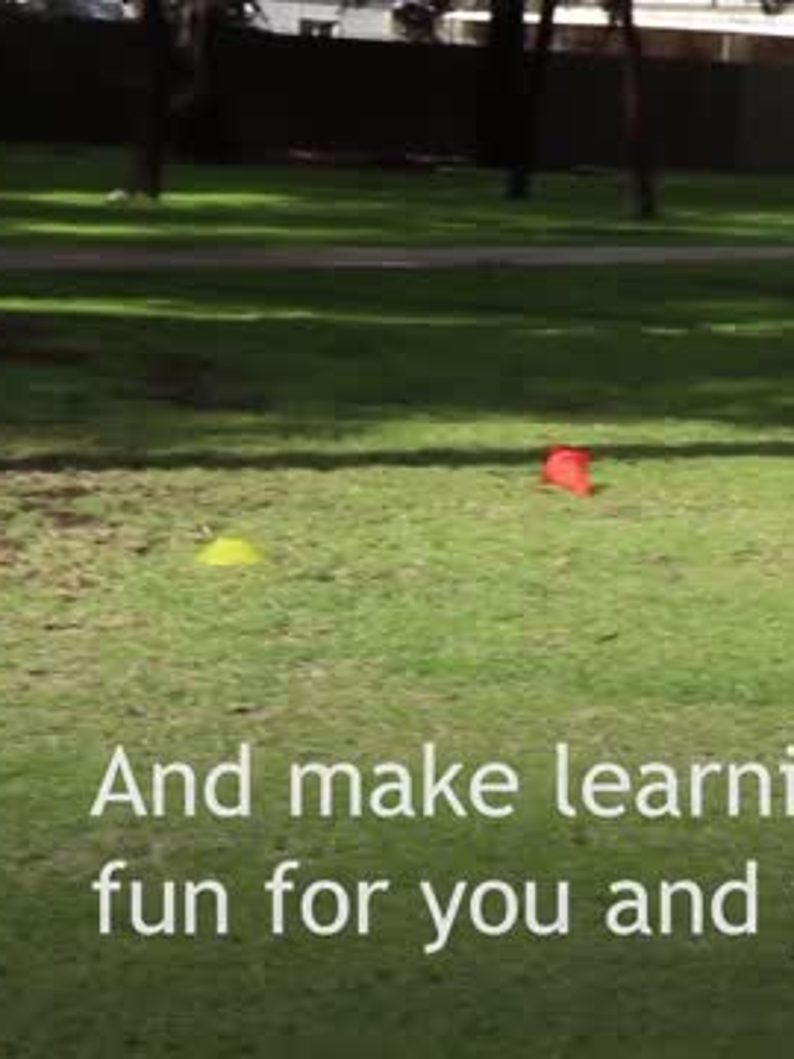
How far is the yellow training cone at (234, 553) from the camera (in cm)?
1229.7
